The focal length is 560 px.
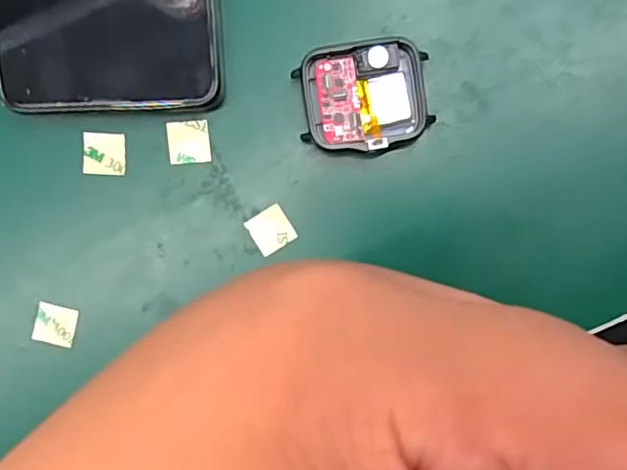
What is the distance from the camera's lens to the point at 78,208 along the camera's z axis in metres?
0.220

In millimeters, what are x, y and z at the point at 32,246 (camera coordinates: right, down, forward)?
(-106, 5, 221)

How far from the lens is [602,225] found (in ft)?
0.693

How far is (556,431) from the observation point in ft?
0.198

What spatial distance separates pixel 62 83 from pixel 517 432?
7.83 inches

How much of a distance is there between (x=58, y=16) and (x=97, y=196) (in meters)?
0.063

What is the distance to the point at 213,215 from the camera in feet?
0.711

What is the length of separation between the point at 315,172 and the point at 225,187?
35 mm

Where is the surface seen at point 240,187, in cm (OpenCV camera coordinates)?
(-2.7, -1.8, 21.6)

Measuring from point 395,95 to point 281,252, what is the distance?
7.2 cm

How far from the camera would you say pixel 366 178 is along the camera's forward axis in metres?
0.213

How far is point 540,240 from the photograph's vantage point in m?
0.212

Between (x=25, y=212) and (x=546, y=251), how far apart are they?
0.200 m

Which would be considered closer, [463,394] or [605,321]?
[463,394]

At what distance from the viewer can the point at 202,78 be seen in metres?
0.204

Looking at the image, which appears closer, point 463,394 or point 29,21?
point 463,394

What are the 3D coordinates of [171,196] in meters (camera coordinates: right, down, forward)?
(-0.053, -0.014, 0.218)

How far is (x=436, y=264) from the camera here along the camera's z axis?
0.706ft

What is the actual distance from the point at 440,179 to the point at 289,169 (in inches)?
2.30

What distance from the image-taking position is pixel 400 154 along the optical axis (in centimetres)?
21.2

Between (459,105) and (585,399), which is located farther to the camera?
(459,105)
